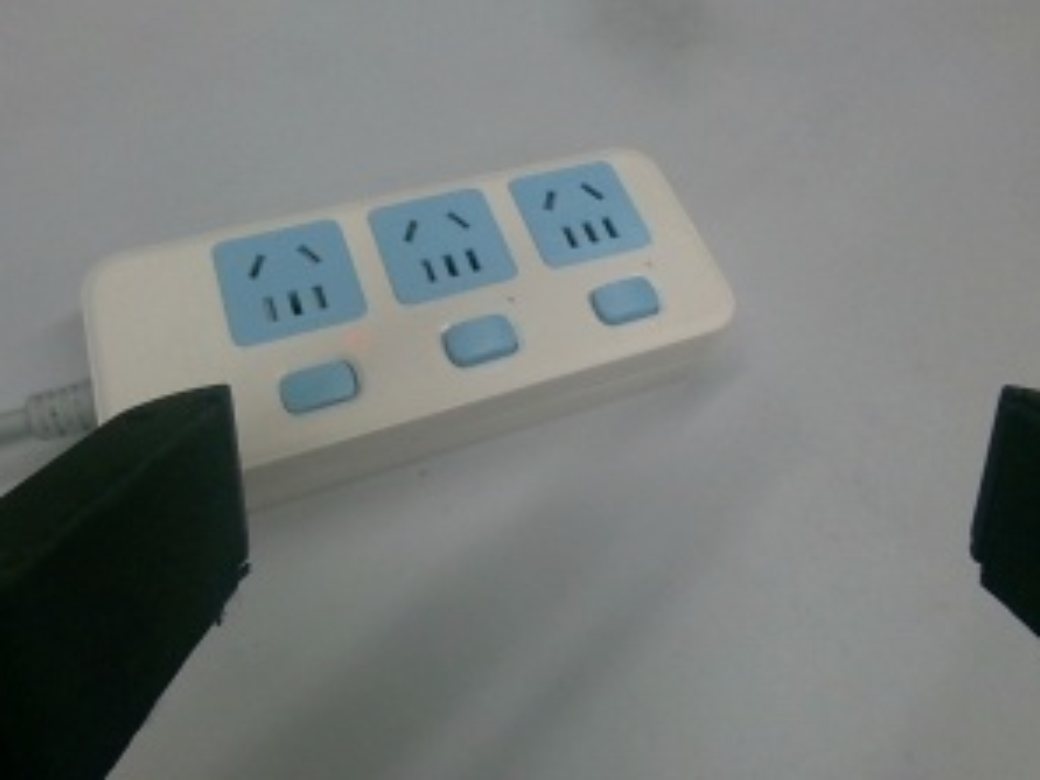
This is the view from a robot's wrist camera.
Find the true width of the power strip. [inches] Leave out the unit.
2.8
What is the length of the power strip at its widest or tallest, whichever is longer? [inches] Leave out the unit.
6.4
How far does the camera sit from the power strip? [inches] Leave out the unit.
7.8
